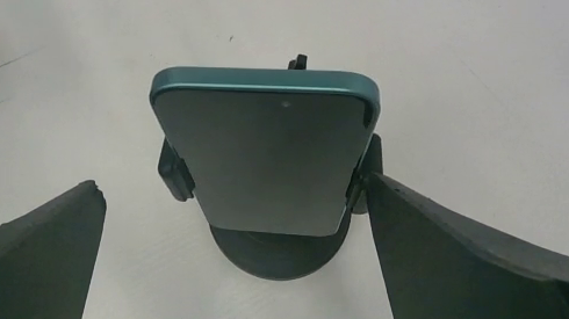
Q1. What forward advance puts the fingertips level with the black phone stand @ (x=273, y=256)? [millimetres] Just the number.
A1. 61

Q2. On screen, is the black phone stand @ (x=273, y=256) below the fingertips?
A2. yes

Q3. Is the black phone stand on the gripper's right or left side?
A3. right

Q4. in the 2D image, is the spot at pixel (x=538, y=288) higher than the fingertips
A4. no

